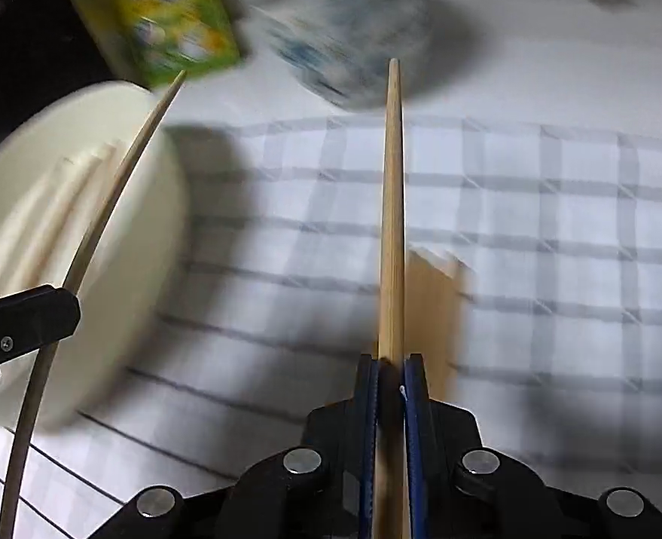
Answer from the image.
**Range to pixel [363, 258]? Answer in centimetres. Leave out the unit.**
26.8

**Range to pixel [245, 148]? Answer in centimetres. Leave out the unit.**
34.0

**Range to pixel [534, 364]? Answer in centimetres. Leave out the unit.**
20.6

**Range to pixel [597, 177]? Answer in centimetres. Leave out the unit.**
23.2

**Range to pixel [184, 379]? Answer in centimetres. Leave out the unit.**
25.8

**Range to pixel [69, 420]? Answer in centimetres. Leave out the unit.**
26.5

